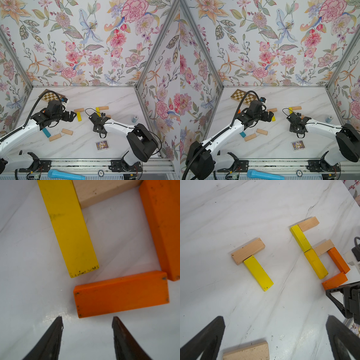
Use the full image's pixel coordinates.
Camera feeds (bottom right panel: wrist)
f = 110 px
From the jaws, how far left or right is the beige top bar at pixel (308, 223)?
Right by 11cm

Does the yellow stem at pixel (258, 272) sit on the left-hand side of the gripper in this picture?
Yep

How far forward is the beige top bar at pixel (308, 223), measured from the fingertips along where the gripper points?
33cm

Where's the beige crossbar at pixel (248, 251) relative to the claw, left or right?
Left

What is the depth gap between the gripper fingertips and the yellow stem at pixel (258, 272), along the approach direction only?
17cm

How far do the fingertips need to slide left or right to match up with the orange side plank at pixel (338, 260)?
Right by 21cm

